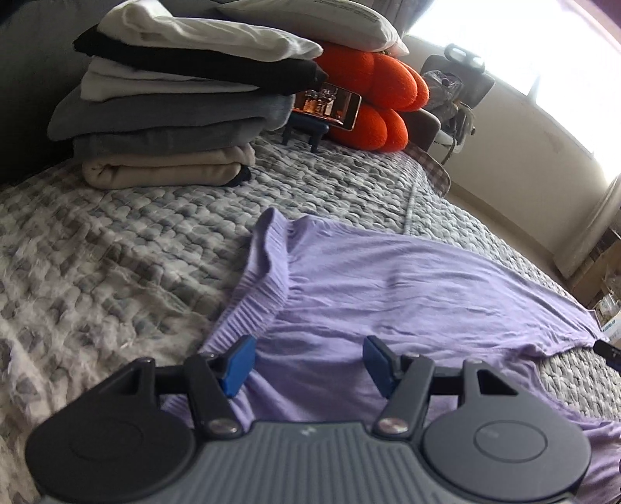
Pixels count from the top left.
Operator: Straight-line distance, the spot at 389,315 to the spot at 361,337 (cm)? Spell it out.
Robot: Four centimetres
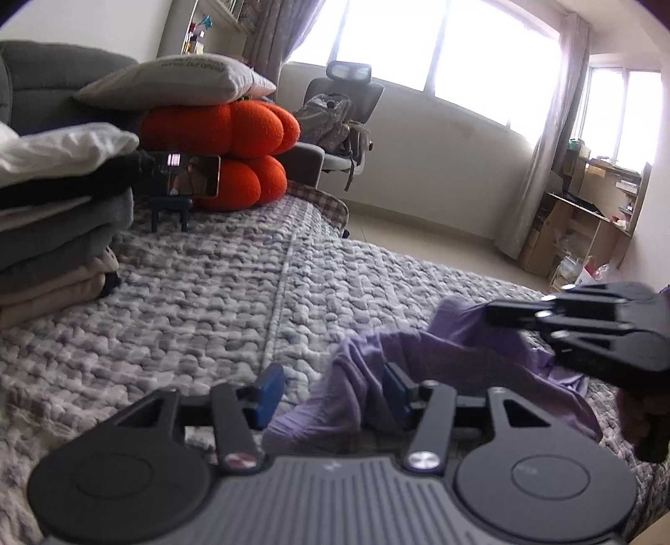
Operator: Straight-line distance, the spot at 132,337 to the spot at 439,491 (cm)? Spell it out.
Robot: Twenty-nine centimetres
